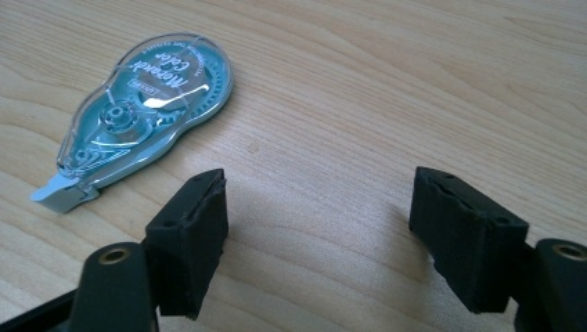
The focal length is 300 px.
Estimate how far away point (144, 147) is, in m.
0.115
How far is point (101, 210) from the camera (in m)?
0.109
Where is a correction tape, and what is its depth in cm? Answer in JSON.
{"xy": [164, 91], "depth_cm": 12.4}
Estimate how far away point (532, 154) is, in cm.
12.3
